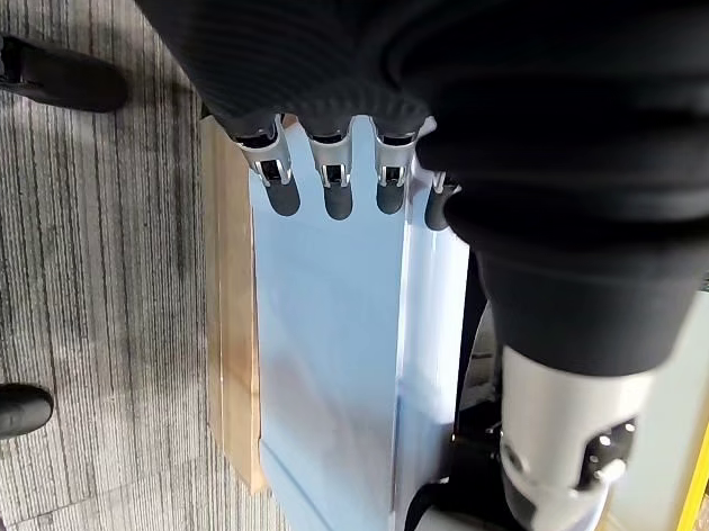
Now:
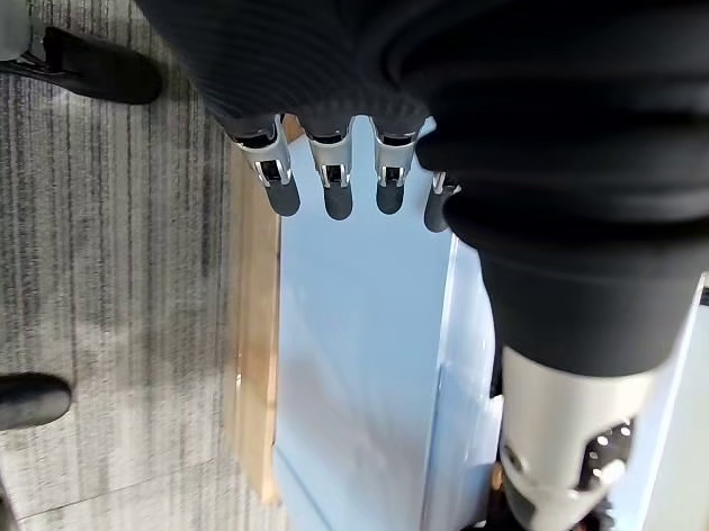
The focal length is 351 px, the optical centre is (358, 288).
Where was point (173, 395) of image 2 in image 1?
[156, 396]
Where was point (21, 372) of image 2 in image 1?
[0, 383]
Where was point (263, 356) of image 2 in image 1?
[244, 354]
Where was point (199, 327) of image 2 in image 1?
[178, 329]
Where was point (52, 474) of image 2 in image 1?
[38, 480]
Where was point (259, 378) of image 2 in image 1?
[242, 374]
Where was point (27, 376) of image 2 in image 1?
[6, 386]
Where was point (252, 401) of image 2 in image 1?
[236, 396]
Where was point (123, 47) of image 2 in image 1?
[85, 53]
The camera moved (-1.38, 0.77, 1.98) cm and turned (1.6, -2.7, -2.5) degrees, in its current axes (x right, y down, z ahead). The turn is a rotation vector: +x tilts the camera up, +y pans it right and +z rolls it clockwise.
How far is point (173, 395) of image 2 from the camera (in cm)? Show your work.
In image 1: (156, 396)
Lens distortion: small
Without the rotation = (156, 396) rotated by (-1.6, 2.7, 2.5) degrees = (171, 395)
Shift in x = 171 - 173 = -2 px, too small to triangulate
Estimated depth ≈ 64.0 cm
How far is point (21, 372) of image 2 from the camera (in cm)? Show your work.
In image 1: (0, 383)
Lens distortion: small
Without the rotation = (0, 383) rotated by (-1.6, 2.7, 2.5) degrees = (26, 374)
Shift in x = 26 - 21 = 5 px, too small to triangulate
Estimated depth ≈ 52.3 cm
